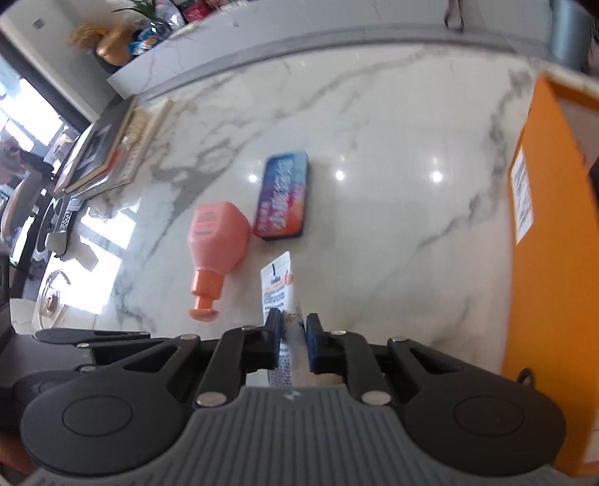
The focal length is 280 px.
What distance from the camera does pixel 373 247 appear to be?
219 millimetres

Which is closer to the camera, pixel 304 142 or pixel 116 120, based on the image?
pixel 304 142

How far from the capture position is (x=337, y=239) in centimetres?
23.3

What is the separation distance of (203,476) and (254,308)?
0.659ft

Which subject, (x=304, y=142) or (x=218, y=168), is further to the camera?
(x=218, y=168)

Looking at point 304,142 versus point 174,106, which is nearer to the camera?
point 304,142

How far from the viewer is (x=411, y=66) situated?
0.978ft

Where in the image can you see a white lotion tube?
(278,284)

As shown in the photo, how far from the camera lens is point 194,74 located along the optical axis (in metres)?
1.530

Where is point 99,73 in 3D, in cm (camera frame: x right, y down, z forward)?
(-176.0, -160.8, 166.5)

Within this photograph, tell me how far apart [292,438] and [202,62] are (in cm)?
210.3

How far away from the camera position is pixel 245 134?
0.336 meters

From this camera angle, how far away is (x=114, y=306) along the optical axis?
297 millimetres

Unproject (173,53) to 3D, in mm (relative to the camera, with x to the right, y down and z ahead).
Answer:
(-851, -1387, 1458)

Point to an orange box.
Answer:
(551, 261)

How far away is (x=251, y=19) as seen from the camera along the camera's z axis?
1.194 meters

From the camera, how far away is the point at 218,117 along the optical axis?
37.9 centimetres

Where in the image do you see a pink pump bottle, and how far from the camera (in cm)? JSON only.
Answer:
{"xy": [217, 239], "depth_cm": 22.3}

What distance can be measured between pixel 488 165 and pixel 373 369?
242 mm

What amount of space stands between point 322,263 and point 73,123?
110.39 inches
